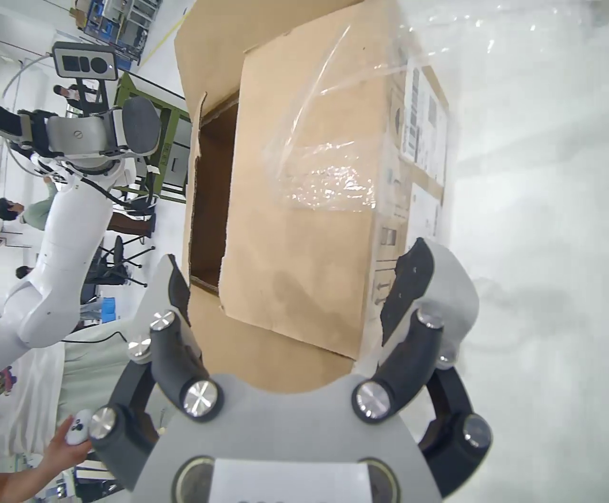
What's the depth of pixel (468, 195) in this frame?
Approximately 226 mm.
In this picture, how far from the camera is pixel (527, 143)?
Approximately 190 mm.
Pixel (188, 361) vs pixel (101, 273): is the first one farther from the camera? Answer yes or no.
No.
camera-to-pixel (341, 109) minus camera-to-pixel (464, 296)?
Approximately 75 mm.
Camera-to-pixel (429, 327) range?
Approximately 66 mm.
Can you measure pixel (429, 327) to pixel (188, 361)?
Approximately 73 mm.
